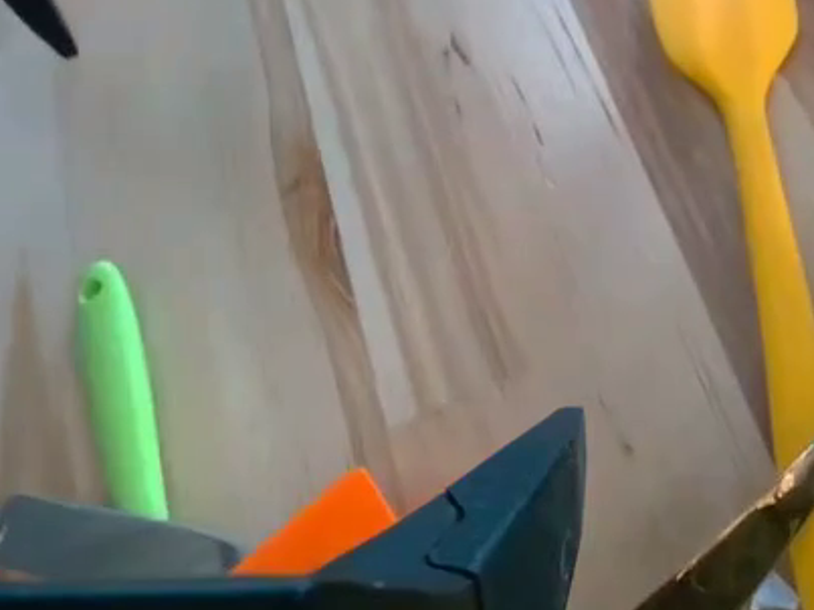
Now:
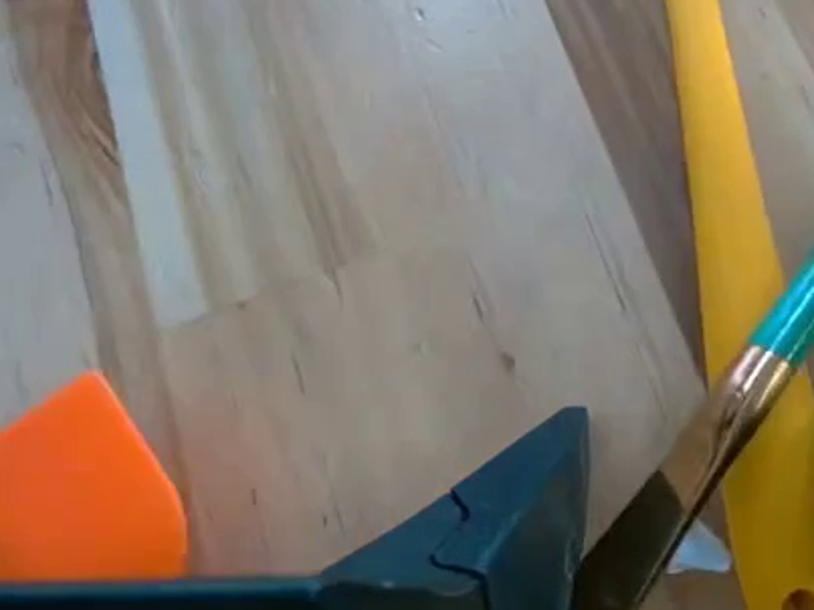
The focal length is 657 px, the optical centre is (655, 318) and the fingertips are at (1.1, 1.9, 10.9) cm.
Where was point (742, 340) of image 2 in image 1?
[805, 437]
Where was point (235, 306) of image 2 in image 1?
[435, 410]
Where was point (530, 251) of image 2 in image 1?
[640, 366]
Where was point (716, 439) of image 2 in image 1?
[778, 498]
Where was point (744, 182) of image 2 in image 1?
[800, 306]
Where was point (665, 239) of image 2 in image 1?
[739, 355]
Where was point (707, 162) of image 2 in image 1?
[770, 287]
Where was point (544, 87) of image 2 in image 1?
[643, 231]
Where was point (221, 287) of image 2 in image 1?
[425, 397]
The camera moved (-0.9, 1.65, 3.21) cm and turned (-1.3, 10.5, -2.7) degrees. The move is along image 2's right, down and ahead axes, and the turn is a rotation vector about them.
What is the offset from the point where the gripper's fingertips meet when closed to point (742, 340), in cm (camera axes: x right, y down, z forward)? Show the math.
Match in image 1: (805, 437)
Lens distortion: small
Corrected for the turn = (805, 437) rotated by (1.3, -10.5, 2.7) degrees = (677, 423)
Parallax in y = 423 − 340 = 83 px
Pixels from centre = 423 − 318 = 105 px
Depth = (focal length × move down − pixels from centre × move ahead) ÷ parallax = (657 × 1.65 − 105 × 3.21) ÷ 83 = (1084.05 − 337.05) ÷ 83 = 747 ÷ 83 = 9.0 cm
Right of the camera = (x − centre x) × depth ÷ focal length = (742 − 655) × 9.0 ÷ 657 = 1.2 cm
Down from the camera = (y − centre y) × depth ÷ focal length = (340 − 318) × 9.0 ÷ 657 = 0.3 cm
Offset = (right, down, depth) − fingertips = (1.2, 0.3, 9.0) − (1.1, 1.9, 10.9) = (0.1, -1.6, -1.9) cm
Between the fingers? no
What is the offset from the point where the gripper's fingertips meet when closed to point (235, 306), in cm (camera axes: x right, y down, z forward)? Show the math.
Match in image 1: (435, 410)
Lens distortion: small
Corrected for the turn = (435, 410) rotated by (1.3, -10.5, 2.7) degrees = (287, 388)
Parallax in y = 388 − 306 = 82 px
Pixels from centre = 388 − 318 = 70 px
Depth = (focal length × move down − pixels from centre × move ahead) ÷ parallax = (657 × 1.65 − 70 × 3.21) ÷ 82 = (1084.05 − 224.7) ÷ 82 = 859.35 ÷ 82 = 10.5 cm
Right of the camera = (x − centre x) × depth ÷ focal length = (235 − 655) × 10.5 ÷ 657 = -6.7 cm
Down from the camera = (y − centre y) × depth ÷ focal length = (306 − 318) × 10.5 ÷ 657 = -0.2 cm
Offset = (right, down, depth) − fingertips = (-6.7, -0.2, 10.5) − (1.1, 1.9, 10.9) = (-7.8, -2.1, -0.4) cm
Between the fingers? no
